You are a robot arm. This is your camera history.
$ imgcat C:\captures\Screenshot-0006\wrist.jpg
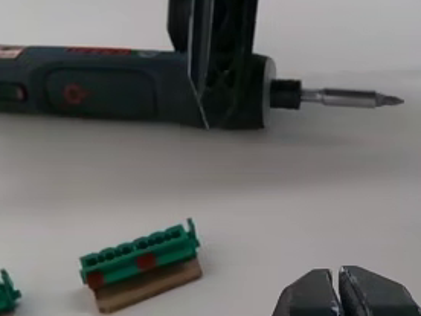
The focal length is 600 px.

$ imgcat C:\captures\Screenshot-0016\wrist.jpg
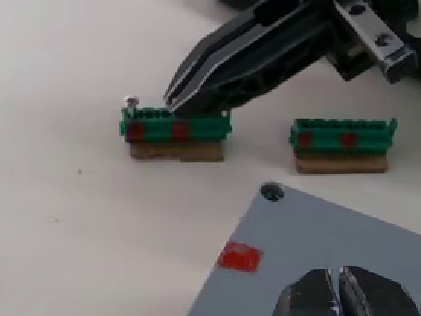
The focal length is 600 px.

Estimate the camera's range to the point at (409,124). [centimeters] Approx. 28.2 centimeters
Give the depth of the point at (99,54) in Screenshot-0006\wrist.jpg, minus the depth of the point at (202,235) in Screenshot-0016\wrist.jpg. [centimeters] 6.6 centimeters
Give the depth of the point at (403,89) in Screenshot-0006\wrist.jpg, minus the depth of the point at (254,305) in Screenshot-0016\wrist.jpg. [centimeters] 16.4 centimeters
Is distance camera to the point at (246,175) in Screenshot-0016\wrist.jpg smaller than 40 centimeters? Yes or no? Yes
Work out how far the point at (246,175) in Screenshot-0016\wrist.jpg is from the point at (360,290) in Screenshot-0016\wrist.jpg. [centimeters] Approx. 17.7 centimeters
